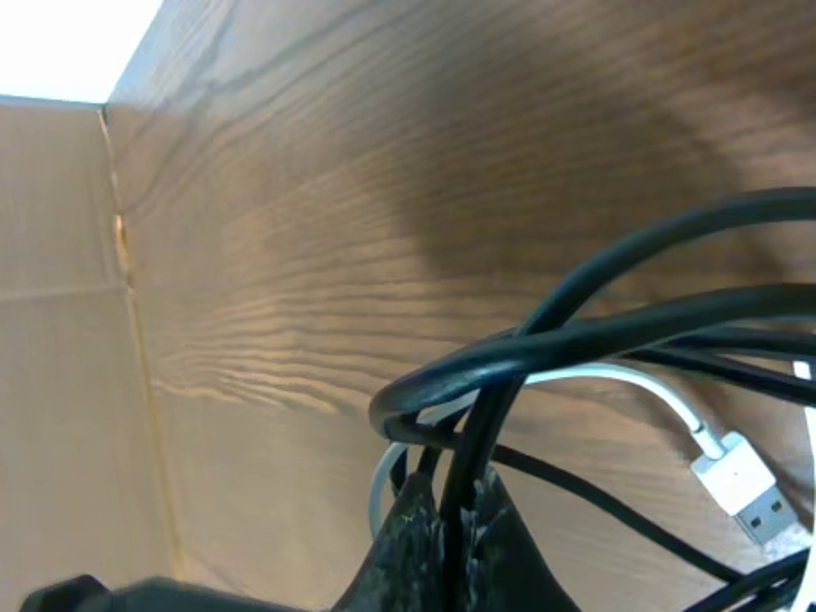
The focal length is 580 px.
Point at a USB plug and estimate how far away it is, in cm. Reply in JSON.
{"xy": [738, 481], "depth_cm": 17.2}
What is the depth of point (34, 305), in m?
0.639
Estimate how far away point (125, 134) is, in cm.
63.6
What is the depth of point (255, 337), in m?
0.439
